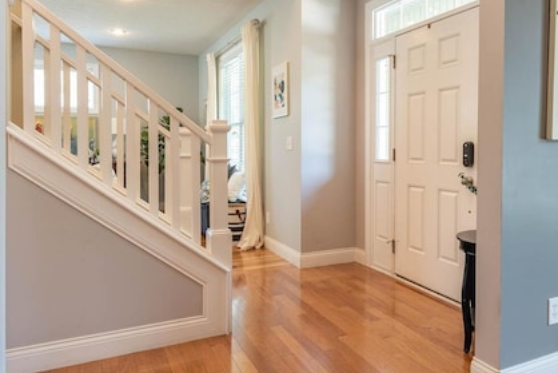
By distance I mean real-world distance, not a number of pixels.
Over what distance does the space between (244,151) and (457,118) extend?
2718 millimetres

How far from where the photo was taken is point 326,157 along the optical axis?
3.98 m

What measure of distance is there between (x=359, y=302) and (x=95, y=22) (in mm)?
4599

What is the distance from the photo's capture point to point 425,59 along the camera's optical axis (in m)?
3.12

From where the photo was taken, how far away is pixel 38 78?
6727mm

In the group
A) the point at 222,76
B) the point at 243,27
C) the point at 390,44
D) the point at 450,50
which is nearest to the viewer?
the point at 450,50

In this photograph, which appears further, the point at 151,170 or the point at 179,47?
the point at 179,47

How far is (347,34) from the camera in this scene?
3.96 meters

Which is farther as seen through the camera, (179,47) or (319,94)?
(179,47)

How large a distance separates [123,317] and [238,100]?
3.77m

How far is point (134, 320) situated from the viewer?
2456 mm

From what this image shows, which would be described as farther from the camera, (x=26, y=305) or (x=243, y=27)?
(x=243, y=27)

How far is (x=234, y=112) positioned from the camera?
19.6 ft

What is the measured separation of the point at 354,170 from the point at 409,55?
1.21 m

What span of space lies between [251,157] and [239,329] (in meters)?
2.41

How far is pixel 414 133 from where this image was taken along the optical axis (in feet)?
10.8

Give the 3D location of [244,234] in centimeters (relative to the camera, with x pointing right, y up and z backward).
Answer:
(-34, -50, -479)

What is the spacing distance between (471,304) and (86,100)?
87.2 inches

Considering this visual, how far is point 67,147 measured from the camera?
2.45 metres

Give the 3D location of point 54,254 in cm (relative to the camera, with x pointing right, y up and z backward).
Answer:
(-106, -32, -229)

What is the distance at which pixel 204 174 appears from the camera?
6.91 meters

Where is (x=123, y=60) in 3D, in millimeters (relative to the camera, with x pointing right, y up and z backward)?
(-2346, 1929, -7051)

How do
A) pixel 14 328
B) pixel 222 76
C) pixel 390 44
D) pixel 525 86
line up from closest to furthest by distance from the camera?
pixel 525 86
pixel 14 328
pixel 390 44
pixel 222 76
